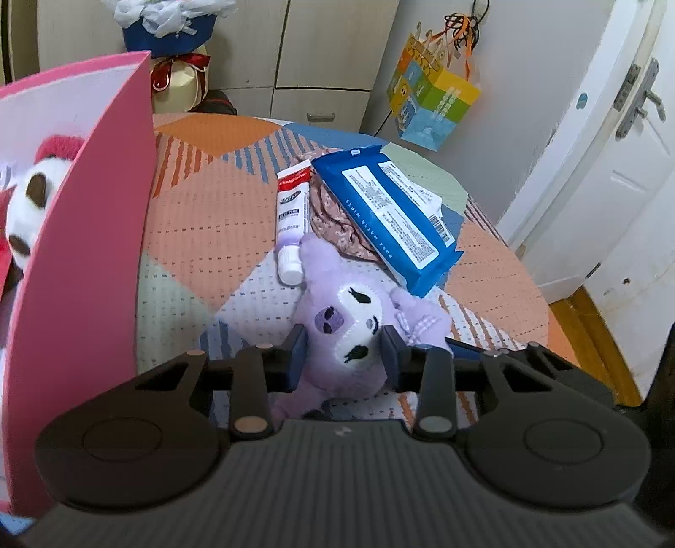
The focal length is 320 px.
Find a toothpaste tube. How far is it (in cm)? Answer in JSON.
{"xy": [291, 211], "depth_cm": 22.3}
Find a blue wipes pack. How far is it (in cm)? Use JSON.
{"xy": [387, 207], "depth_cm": 22.4}
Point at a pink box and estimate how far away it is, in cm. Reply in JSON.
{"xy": [83, 253], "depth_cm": 9.3}
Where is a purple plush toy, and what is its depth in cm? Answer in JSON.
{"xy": [353, 326], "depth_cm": 14.9}
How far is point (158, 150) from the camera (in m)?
0.273
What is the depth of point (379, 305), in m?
0.161
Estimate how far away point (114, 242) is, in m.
0.133
